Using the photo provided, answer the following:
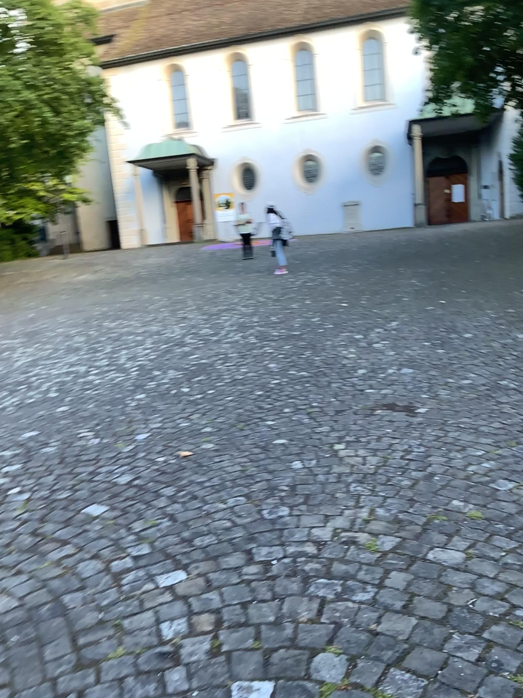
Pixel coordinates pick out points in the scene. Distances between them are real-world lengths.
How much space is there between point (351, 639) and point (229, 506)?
1.01m

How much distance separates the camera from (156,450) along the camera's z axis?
3378mm

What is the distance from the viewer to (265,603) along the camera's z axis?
179 centimetres

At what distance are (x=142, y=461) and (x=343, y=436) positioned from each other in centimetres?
110

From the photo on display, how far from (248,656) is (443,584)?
2.08 ft

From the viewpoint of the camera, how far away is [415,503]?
2.38 m

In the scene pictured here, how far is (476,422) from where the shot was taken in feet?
10.8

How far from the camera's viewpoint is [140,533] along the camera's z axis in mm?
2329

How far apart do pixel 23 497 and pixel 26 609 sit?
3.35 ft

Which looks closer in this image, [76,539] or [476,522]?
[476,522]

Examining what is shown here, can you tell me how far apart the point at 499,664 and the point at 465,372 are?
309 centimetres

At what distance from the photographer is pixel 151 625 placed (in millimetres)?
1733

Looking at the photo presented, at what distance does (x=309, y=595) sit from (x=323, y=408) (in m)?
2.13

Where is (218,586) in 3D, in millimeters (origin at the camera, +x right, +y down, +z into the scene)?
(-138, 754, 1900)

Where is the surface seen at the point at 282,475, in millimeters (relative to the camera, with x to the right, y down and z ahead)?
(97, 597, 2819)

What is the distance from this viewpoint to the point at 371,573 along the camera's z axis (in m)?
1.90

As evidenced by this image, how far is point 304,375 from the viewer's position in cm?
483

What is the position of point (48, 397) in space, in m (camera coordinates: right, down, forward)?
(-1.78, 0.41, 4.97)

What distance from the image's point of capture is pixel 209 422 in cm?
382
